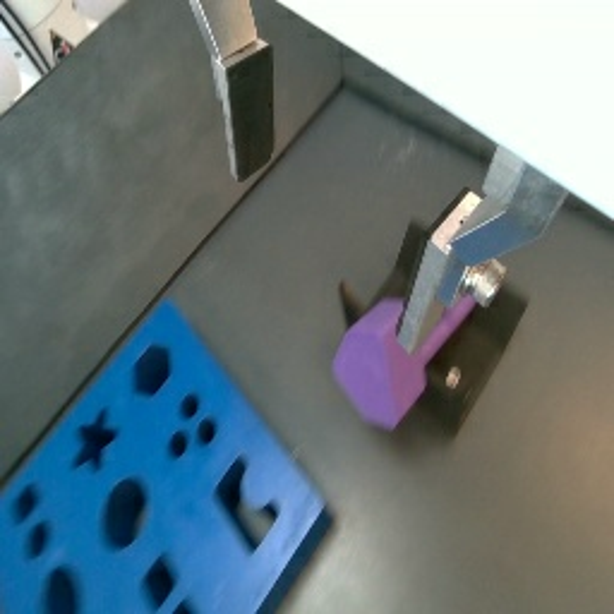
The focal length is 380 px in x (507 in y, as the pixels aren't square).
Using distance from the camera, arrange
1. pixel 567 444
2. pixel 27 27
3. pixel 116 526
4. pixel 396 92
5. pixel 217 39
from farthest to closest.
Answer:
pixel 27 27
pixel 396 92
pixel 116 526
pixel 567 444
pixel 217 39

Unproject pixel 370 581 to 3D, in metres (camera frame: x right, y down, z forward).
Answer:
(0.056, 0.163, 0.297)

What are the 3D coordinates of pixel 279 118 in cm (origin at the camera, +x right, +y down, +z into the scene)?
(-2.7, -18.9, 49.5)

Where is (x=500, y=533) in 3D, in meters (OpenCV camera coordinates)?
(0.156, 0.131, 0.289)

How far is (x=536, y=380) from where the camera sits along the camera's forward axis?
1.068 feet

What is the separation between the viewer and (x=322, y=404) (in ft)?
1.189

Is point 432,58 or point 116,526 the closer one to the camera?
point 432,58

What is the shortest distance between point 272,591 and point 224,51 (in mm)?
261

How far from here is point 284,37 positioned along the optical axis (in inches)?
19.28

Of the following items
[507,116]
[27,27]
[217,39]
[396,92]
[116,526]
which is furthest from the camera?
[27,27]

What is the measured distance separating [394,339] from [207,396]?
0.581 ft

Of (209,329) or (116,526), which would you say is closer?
(116,526)

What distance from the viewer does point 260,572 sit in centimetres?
27.2

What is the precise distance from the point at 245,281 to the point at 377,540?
0.249 metres

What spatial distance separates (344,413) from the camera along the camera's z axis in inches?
13.93

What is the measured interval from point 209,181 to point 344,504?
324 millimetres

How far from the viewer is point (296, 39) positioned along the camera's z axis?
1.627 ft

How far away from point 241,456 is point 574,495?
26.2cm

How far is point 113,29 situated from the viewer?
42.1 cm

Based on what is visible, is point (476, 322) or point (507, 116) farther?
point (476, 322)

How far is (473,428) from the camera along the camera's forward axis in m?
0.323

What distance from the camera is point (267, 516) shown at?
0.324 metres

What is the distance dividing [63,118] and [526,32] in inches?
18.68
